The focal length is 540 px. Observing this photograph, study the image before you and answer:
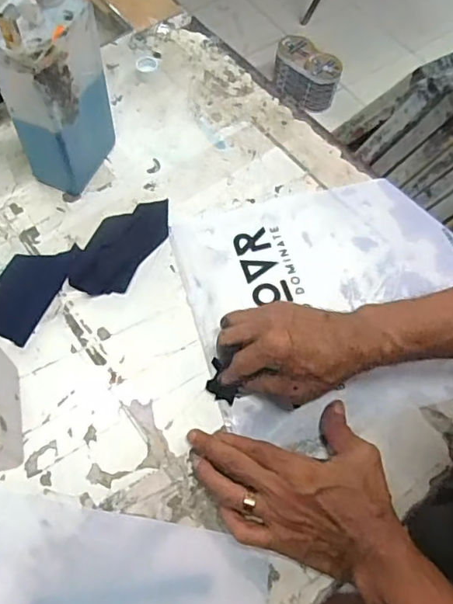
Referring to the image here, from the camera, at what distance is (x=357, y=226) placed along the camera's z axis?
0.594m

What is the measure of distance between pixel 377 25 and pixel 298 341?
5.661 ft

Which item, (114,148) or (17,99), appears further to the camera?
(114,148)

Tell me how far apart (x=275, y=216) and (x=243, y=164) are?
0.079 meters

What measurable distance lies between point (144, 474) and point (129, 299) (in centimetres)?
16.8

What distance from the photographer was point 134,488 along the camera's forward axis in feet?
1.543

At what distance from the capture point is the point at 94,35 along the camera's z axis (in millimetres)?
476

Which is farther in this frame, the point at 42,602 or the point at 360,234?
the point at 360,234

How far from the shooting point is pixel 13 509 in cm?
45.6

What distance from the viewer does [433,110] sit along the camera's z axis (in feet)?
3.541

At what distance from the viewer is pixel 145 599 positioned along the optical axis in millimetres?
434

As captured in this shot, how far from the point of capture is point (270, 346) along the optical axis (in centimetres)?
44.3

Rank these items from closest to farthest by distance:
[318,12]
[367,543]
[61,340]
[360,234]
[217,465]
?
[367,543] → [217,465] → [61,340] → [360,234] → [318,12]

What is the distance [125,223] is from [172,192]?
7.4 centimetres

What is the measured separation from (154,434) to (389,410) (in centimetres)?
21.5

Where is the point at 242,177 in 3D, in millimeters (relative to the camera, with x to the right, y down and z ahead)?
(17, -144, 613)

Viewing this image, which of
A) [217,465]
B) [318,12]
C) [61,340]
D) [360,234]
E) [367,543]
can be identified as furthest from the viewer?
[318,12]

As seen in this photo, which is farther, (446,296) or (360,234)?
(360,234)

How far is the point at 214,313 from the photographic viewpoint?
21.42 inches

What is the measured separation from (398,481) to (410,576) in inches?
3.96

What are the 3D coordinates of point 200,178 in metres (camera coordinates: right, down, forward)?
(-0.030, -0.143, 0.610)

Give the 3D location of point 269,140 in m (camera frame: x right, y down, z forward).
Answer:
(0.050, -0.193, 0.633)

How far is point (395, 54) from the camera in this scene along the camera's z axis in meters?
1.753
